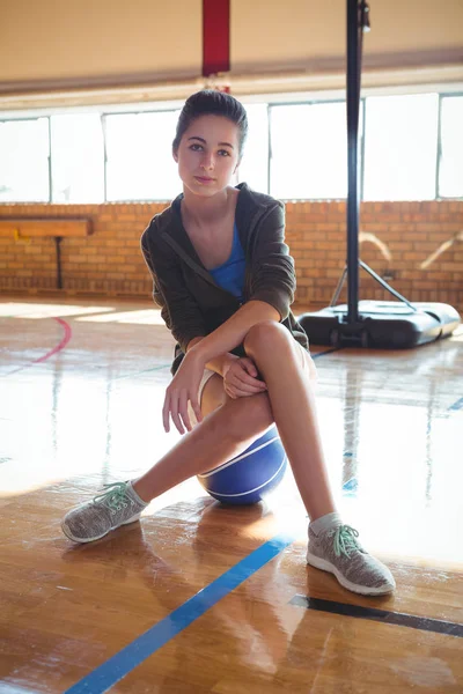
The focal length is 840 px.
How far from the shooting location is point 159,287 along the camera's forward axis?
6.49ft

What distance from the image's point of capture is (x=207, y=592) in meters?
1.49

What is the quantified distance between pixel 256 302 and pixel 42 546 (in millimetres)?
670

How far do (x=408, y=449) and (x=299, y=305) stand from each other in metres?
5.53

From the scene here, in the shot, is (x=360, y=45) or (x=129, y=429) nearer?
(x=129, y=429)

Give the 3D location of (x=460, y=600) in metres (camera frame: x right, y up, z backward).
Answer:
(0.40, -0.44, -1.45)

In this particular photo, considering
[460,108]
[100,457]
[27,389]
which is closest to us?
[100,457]

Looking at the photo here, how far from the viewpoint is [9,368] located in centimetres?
419

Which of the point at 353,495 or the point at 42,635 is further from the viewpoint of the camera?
the point at 353,495

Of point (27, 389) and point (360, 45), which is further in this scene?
point (360, 45)

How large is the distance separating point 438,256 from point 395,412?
16.2 feet

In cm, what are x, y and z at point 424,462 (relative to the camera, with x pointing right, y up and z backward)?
(56, -33, -243)

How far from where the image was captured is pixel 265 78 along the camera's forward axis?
8.00 m

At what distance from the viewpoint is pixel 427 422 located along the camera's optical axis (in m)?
2.96

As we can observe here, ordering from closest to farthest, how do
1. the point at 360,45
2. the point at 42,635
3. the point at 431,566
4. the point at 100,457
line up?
the point at 42,635, the point at 431,566, the point at 100,457, the point at 360,45

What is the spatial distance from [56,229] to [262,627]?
8.32 m

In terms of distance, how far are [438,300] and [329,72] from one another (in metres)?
2.33

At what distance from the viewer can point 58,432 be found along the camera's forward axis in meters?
2.81

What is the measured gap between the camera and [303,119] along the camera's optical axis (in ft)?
27.6

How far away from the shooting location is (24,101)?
9117 millimetres

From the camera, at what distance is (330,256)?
26.8 ft

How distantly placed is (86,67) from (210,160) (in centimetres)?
761

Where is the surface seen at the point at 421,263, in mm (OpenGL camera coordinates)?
(1774, 782, -7836)
